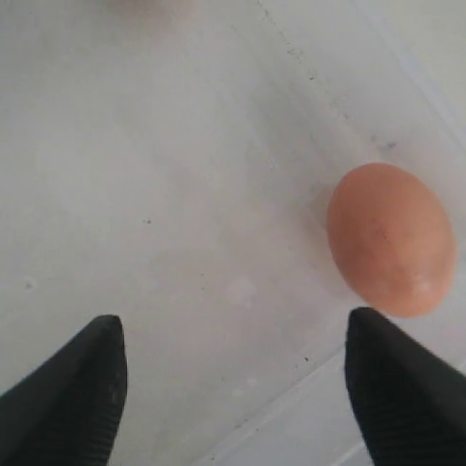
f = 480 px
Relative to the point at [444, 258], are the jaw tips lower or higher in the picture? Lower
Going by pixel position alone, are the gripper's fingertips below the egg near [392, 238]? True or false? True
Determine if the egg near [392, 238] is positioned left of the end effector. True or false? False
